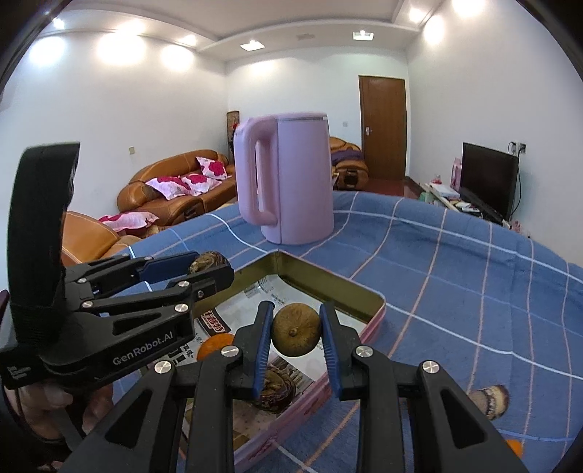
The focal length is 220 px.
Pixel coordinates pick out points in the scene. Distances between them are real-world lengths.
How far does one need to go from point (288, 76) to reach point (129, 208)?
357.5 cm

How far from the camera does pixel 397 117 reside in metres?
3.305

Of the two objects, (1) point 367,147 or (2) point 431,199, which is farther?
(1) point 367,147

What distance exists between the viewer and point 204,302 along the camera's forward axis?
0.218 meters

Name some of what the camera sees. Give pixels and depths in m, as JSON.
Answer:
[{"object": "small brown fruit", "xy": [296, 329], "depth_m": 0.102}, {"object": "lilac plastic kettle", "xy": [288, 178], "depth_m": 0.324}, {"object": "blue checked cloth", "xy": [456, 291], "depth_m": 0.235}, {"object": "open tin", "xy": [368, 309], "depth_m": 0.204}]

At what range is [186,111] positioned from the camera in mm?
2707

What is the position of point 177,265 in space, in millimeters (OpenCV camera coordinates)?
(-96, 13, 167)

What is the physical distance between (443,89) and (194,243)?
10.273 feet

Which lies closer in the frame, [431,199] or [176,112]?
[431,199]

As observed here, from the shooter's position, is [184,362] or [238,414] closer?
[238,414]

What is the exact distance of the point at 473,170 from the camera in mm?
1321

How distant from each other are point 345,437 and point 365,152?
4.364 m

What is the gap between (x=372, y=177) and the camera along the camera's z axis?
3982 mm

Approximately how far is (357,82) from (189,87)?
9.636ft

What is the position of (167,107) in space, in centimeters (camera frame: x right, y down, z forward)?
(-180.8, -204.4, 232.1)

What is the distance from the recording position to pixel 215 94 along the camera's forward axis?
3.280 meters

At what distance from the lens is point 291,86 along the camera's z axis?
11.074 ft

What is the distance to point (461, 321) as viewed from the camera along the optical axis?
0.193 m
